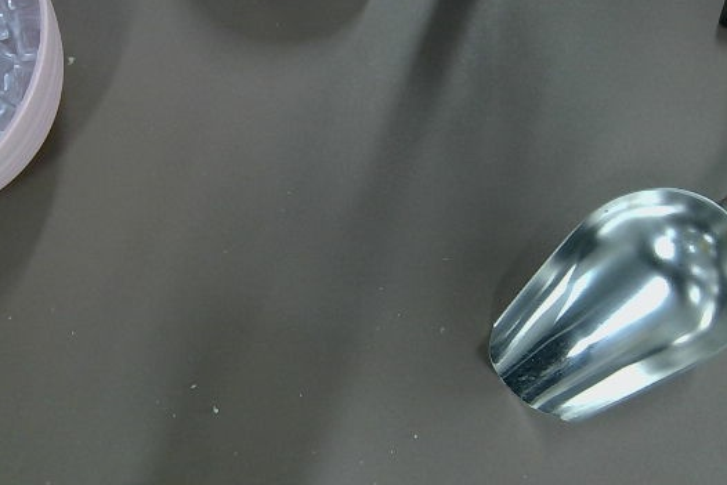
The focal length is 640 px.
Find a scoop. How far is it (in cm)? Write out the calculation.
Position in the image: (635, 301)
Endpoints: (587, 217), (665, 377)
Apparent size = sqrt((665 - 587)^2 + (377 - 217)^2) = 178 px
True size: about 9.6 cm
Distance = focal length * true size / apparent size = 640 * 9.6 / 178 = 34.5 cm
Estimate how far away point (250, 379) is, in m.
0.380
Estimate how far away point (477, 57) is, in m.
0.413
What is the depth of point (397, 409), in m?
0.373
